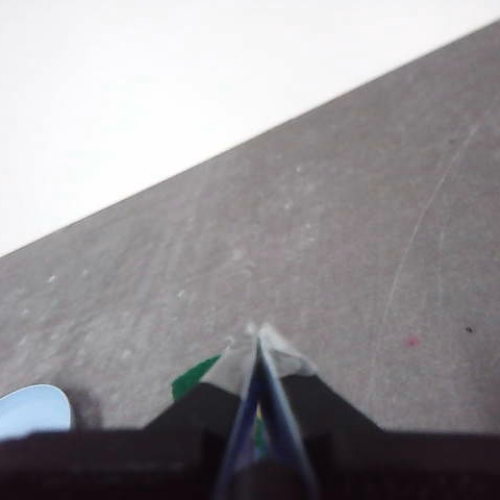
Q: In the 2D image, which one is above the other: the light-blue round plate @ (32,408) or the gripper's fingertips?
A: the gripper's fingertips
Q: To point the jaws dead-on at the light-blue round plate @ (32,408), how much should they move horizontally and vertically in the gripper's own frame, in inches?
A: left 8.6, down 9.3
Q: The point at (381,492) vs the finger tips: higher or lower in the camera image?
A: lower
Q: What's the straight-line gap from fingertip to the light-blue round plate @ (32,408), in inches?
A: 16.1
